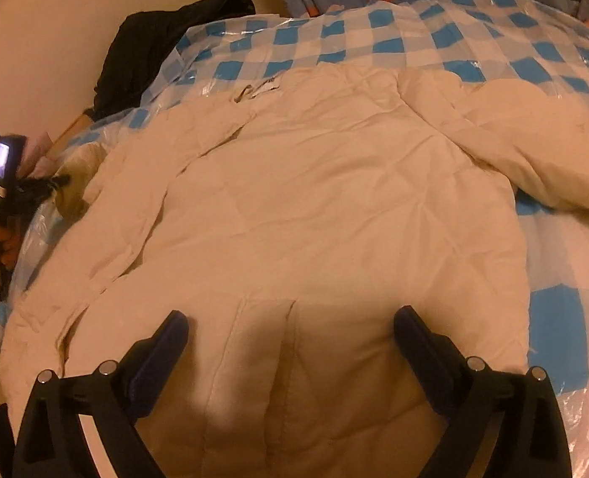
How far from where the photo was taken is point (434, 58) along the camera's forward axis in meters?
0.272

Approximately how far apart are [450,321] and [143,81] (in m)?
0.856

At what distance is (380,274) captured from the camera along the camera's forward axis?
0.109 metres

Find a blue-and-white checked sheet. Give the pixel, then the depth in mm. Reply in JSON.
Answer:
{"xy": [373, 36], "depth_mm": 360}

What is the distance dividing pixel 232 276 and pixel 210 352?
40mm

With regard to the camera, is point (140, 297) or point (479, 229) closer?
point (479, 229)

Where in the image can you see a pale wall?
[38,44]

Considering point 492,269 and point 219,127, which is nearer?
point 492,269

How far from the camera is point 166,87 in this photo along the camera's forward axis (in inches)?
21.39

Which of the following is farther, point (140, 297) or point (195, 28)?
point (195, 28)

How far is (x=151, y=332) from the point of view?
11.8 centimetres

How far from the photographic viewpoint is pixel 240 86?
450 mm

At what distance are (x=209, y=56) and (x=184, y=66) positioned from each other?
8.5cm

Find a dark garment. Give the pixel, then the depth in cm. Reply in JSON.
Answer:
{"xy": [155, 40], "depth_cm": 52.7}

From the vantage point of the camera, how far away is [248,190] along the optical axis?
17.4cm

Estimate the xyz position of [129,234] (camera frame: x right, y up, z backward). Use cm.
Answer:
(-14.7, 0.5, -19.9)

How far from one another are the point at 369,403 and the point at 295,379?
0.100 feet

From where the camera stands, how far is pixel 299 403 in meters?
0.084

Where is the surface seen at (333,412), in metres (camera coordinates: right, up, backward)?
(0.015, -0.065, -0.081)

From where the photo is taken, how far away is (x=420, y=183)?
12.5cm
